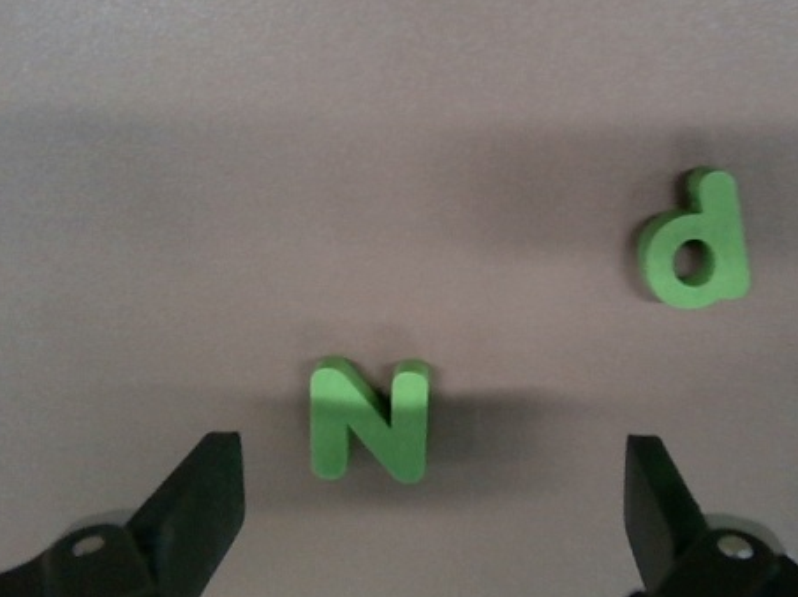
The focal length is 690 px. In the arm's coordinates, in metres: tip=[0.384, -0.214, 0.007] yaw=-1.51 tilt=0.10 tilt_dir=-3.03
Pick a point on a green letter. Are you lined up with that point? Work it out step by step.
Green letter: at (347, 405)
Going straight down, the gripper lands at: (436, 438)
Offset right in the image ≈ -0.021 m
Offset up in the image ≈ 0.014 m
Image right, in the arm's axes = (cos(yaw), sin(yaw)) = (cos(-1.51), sin(-1.51)) = (0.061, -0.998)
Image up, in the arm's axes = (-sin(yaw), cos(yaw)) = (0.998, 0.061)
Move = offset right × image right + offset up × image up = -0.021 × (0.061, -0.998) + 0.014 × (0.998, 0.061) = (0.013, 0.022) m
New position = tip + move = (0.384, -0.214) + (0.013, 0.022) = (0.397, -0.192) m
Length of the move = √(0.013² + 0.022²) = 0.026 m
Lined up (within 0.02 m)? 0.026 ≥ 0.02, so no
